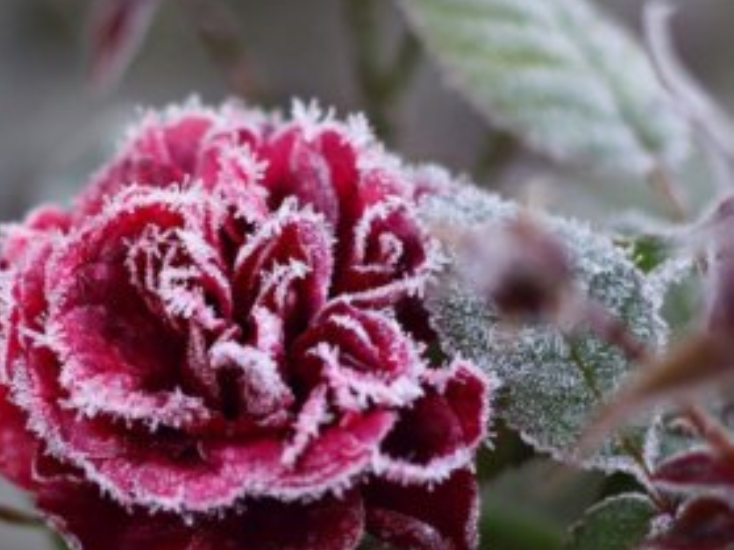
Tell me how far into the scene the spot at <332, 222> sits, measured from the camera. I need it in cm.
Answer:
27.2 centimetres.
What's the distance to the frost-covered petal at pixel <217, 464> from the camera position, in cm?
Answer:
25.4 centimetres.
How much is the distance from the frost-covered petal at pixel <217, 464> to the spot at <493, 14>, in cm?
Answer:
10.5 centimetres.
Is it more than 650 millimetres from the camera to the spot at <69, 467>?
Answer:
No.
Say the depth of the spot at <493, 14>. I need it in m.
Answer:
0.334 metres.
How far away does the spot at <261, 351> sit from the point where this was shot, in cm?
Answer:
25.6 centimetres.
